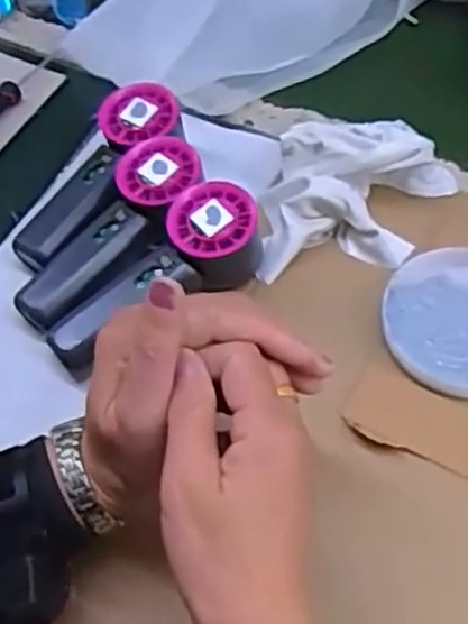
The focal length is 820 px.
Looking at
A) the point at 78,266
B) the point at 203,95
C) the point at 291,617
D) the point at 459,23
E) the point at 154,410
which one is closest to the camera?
the point at 291,617

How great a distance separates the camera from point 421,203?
59.0 cm

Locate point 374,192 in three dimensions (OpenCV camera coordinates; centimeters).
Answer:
(9.9, -8.5, 59.0)

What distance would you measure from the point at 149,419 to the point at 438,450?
200mm

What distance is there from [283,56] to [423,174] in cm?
17.1

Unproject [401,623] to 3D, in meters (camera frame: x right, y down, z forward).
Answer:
(0.085, 0.160, 0.431)

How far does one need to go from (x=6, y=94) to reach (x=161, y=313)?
0.388 meters

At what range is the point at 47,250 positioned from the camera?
0.549 m

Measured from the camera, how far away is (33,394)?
51.2 centimetres

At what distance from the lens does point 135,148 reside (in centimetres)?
56.1

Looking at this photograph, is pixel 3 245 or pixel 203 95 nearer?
pixel 3 245

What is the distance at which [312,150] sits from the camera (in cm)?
55.9

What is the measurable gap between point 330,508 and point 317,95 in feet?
1.109

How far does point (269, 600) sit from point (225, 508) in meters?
0.038

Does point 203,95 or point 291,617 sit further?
point 203,95

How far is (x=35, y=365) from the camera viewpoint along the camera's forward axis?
0.527 m

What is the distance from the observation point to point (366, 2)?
2.355 feet

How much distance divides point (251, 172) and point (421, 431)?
0.788 ft

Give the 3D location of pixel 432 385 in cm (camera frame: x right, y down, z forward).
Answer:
(11.8, 4.4, 50.0)

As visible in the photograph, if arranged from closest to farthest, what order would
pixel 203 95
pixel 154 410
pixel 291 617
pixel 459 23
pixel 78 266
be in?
1. pixel 291 617
2. pixel 154 410
3. pixel 78 266
4. pixel 203 95
5. pixel 459 23

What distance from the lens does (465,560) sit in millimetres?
448

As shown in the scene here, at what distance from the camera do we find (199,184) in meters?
0.530

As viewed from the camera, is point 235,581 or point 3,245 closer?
point 235,581
